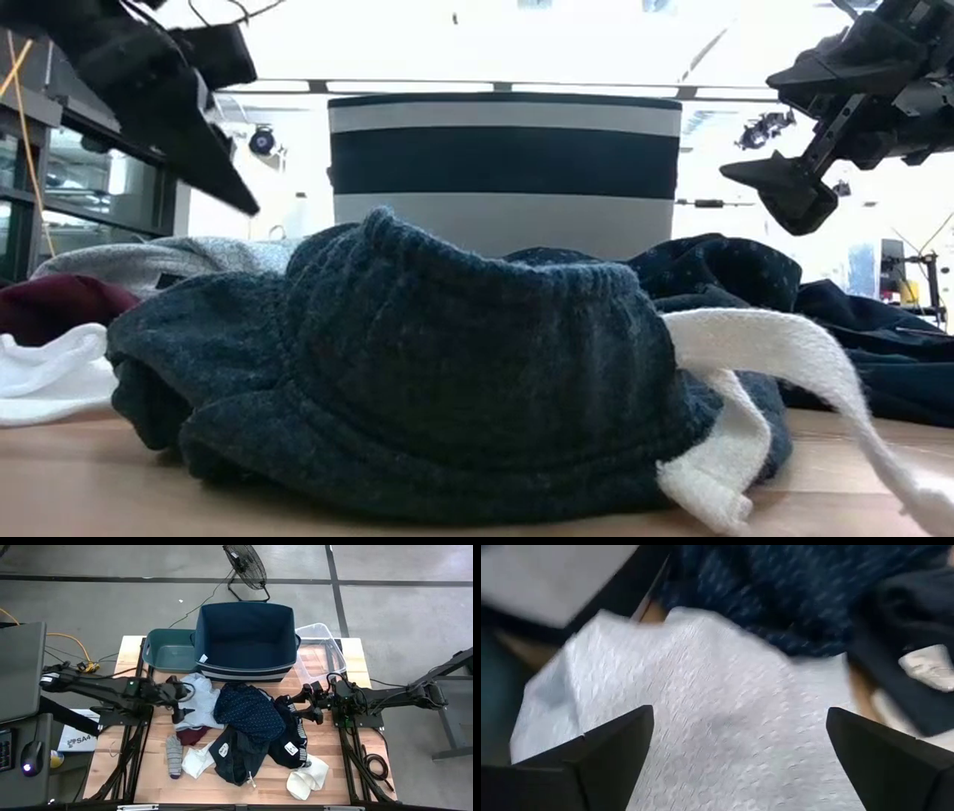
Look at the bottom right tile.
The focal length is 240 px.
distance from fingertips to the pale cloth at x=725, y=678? About 8.3 cm.
